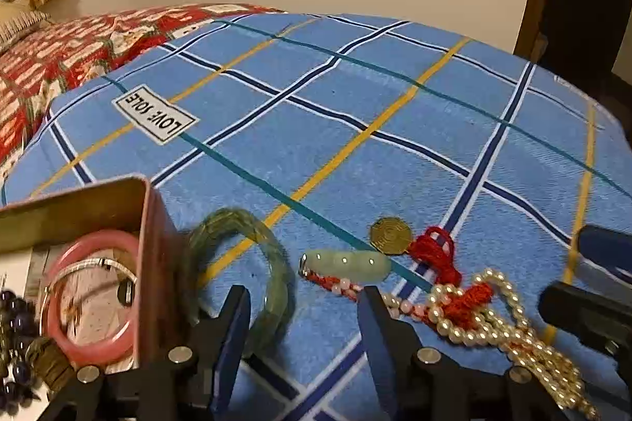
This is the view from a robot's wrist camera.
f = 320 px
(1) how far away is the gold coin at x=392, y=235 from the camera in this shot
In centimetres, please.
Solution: 16.0 cm
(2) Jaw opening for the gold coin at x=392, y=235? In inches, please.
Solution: 0.9 in
